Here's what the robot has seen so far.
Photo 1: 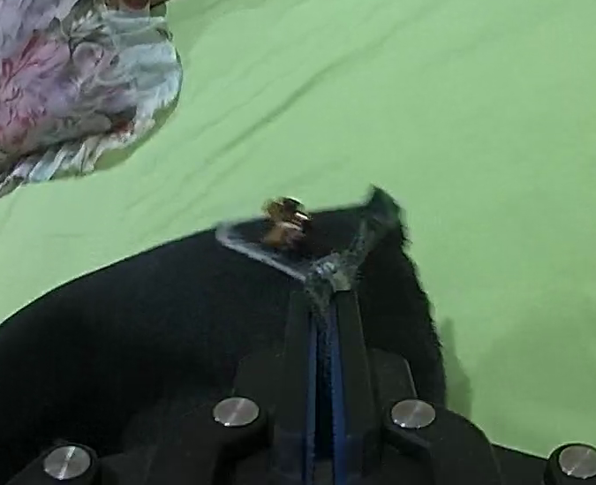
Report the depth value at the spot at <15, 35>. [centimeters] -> In this image, the depth of the spot at <15, 35> is roughly 47.6 cm.
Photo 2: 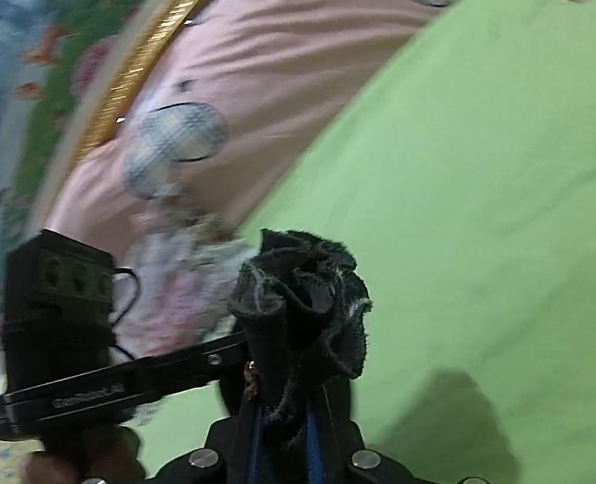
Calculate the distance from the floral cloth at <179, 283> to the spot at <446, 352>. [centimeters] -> The spot at <446, 352> lies at a distance from the floral cloth at <179, 283> of about 48.9 cm.
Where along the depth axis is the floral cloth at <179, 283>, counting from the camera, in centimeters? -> In this image, the depth of the floral cloth at <179, 283> is roughly 59.4 cm.
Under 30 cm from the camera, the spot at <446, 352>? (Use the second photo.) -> Yes.
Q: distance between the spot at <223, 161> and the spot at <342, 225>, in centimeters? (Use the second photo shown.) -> A string stretched from the spot at <223, 161> to the spot at <342, 225> would measure 29.2 cm.
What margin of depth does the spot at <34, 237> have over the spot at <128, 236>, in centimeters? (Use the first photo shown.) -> The offset in depth of the spot at <34, 237> relative to the spot at <128, 236> is 8.6 cm.
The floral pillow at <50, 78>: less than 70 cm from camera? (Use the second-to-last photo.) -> Yes.
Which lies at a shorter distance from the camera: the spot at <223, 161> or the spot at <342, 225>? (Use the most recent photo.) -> Of the two, the spot at <223, 161> and the spot at <342, 225>, the one nearest the camera is the spot at <342, 225>.
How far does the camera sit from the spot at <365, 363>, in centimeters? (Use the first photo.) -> From the lens, the spot at <365, 363> is about 9.9 cm away.
